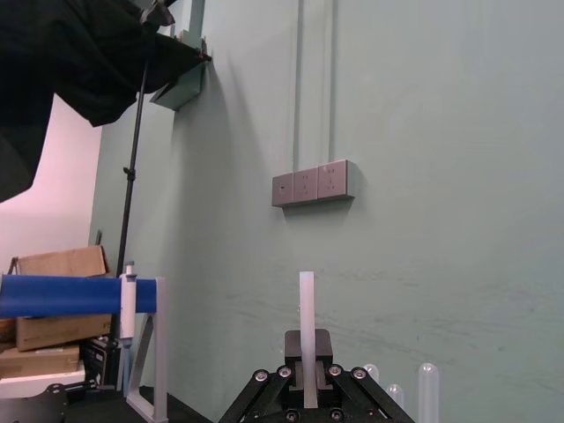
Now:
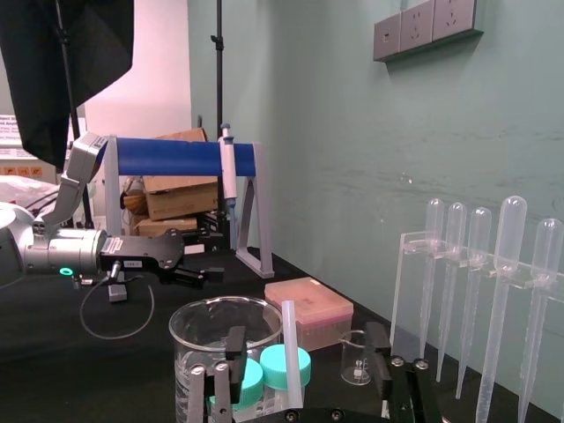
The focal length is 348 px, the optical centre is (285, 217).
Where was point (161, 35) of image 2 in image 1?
[69, 151]
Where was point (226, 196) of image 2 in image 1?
[123, 335]
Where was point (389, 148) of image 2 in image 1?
[286, 282]
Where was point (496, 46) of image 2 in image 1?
[364, 208]
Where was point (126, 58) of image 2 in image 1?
[26, 180]
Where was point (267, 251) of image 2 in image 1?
[162, 394]
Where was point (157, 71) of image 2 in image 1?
[58, 184]
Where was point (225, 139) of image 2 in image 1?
[127, 277]
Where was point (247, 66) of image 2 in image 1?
[156, 192]
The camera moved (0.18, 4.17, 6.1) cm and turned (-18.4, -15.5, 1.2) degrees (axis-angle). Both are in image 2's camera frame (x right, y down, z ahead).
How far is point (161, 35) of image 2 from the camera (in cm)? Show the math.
Match in image 1: (69, 151)
Lens distortion: small
Without the rotation = (69, 151) rotated by (18.4, 15.5, -1.2) degrees = (165, 43)
Parallax in y = 43 - 35 = 8 px, too small to triangulate
Depth ≈ 249.4 cm
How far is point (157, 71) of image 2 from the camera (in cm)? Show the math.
Match in image 1: (58, 184)
Lens distortion: small
Without the rotation = (58, 184) rotated by (18.4, 15.5, -1.2) degrees = (161, 79)
Parallax in y = 79 - 71 = 8 px, too small to triangulate
Depth ≈ 252.0 cm
